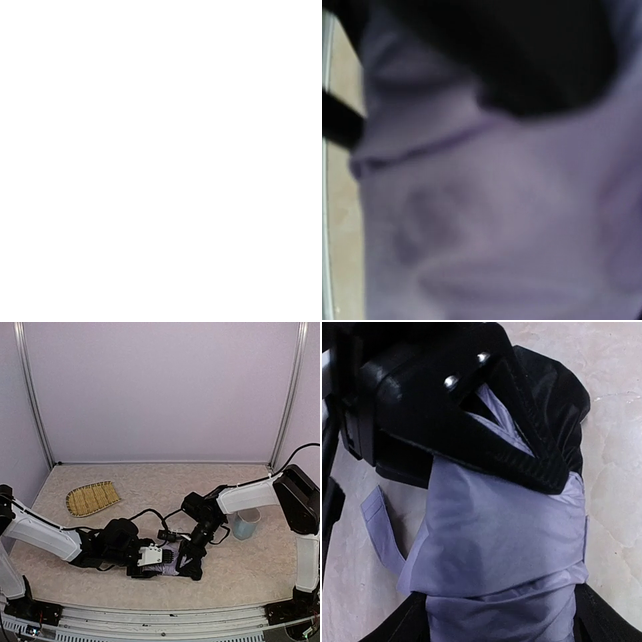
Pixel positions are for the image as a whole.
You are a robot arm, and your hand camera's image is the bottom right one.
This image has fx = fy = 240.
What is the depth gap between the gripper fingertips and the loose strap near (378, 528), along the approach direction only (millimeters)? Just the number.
86
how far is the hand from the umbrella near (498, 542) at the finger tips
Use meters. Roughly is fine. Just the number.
0.03
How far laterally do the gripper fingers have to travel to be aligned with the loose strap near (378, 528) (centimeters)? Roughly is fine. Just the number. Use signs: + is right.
-11
